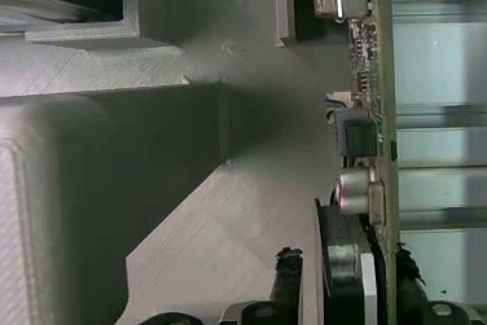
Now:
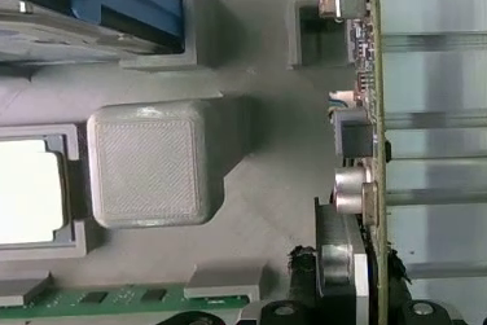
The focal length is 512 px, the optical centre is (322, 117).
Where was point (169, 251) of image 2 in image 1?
hidden
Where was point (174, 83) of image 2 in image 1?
[120, 64]
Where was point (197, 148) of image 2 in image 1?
[33, 211]
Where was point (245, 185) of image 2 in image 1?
[219, 205]
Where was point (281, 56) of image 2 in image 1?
[268, 28]
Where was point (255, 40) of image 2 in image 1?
[232, 7]
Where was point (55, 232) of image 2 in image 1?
out of view
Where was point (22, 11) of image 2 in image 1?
out of view
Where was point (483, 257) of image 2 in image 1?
out of view
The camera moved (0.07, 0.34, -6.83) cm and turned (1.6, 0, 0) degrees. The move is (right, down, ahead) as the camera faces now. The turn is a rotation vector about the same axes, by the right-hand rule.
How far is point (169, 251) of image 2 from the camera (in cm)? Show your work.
In image 1: hidden, so can't triangulate
Depth by eye ≈ 25.9 cm
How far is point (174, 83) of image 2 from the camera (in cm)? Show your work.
In image 1: (120, 64)
Lens distortion: small
With the camera's turn undone = (120, 64) rotated by (-1.6, 0, 0) degrees = (121, 78)
Parallax in x = 121 − 174 = -53 px
Pixels from centre = 121 − 322 = -201 px
Depth = (focal length × move right − pixels from centre × move ahead) / parallax = (512 × 0.07 − (-201) × (-6.83)) / (-53) = (35.84 − 1372.83) / (-53) = -1336.99 / (-53) = 25.2 cm
